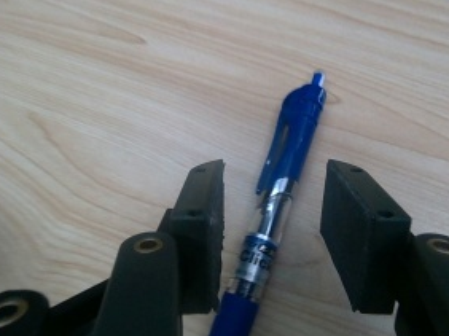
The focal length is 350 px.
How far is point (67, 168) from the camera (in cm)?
14.1
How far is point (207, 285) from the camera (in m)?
0.078
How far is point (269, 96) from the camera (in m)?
0.150
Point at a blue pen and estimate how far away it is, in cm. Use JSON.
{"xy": [304, 101], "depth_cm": 13.6}
